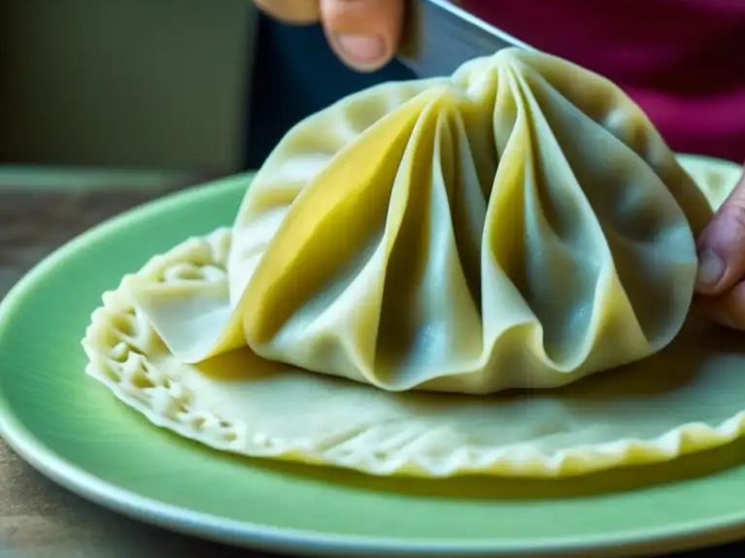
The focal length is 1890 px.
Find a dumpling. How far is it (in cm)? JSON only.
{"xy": [465, 232], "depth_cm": 48.2}
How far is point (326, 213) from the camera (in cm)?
47.8
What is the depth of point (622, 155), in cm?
49.3
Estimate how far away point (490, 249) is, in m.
0.47
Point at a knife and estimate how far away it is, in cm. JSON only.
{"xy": [445, 34], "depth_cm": 54.2}
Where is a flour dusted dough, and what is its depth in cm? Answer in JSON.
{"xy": [442, 426], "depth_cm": 43.6}
